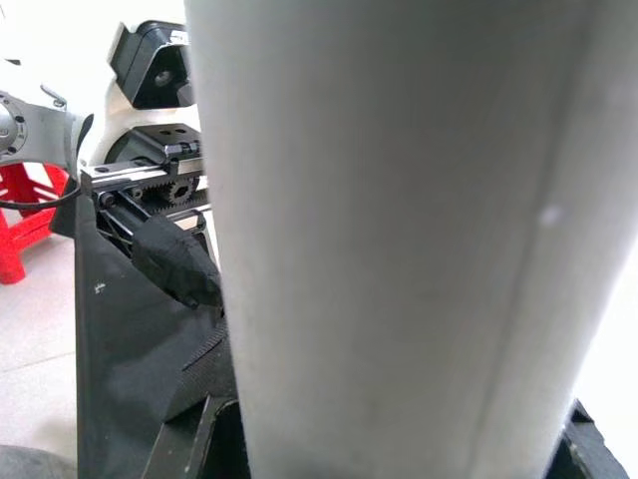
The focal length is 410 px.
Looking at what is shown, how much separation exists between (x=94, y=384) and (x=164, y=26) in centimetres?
21.9

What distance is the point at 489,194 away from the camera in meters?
0.050

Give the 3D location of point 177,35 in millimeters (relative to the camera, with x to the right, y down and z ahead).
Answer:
(-64, -93, 184)

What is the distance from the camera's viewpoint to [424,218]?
0.051 m

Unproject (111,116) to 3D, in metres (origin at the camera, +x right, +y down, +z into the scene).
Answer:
(-0.101, -0.060, 0.197)

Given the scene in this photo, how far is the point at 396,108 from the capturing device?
0.049 m

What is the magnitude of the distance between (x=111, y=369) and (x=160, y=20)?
215 millimetres

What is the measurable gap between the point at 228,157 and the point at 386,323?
3.2 cm

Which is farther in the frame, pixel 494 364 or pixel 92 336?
pixel 92 336

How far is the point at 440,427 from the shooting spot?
0.208 ft

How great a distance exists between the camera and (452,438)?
0.211 ft

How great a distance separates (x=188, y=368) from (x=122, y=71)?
0.171 metres

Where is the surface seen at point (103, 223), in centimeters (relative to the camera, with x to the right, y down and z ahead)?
(-10.0, -0.7, 18.8)

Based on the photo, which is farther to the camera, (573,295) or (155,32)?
(155,32)

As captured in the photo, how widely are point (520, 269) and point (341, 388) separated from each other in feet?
0.102

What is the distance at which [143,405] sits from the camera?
0.250m

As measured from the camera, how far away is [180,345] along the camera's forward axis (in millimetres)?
284

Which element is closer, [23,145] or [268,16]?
[268,16]

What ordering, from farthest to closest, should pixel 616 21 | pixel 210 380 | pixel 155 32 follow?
pixel 155 32
pixel 210 380
pixel 616 21

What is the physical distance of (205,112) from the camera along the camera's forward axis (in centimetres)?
5.9

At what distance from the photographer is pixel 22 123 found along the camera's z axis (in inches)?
9.42

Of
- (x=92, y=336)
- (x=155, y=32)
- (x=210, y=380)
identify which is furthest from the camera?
(x=92, y=336)

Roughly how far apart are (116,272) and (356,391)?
335mm
